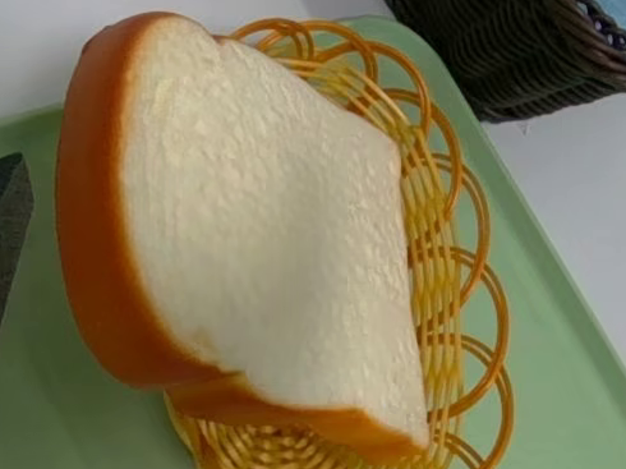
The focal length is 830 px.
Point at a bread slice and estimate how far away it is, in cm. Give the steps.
Location: (229, 182)
Endpoints: (211, 36), (252, 424)
Size in the image = √((252 − 211)² + (424 − 36)²) = 390 px
Physical size ≈ 10.0 cm
Distance from the camera = focal length × physical size / size in the image = 830 × 10.0 / 390 = 21.3 cm
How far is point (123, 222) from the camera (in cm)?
17.8
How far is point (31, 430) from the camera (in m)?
0.240
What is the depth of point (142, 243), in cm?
18.0
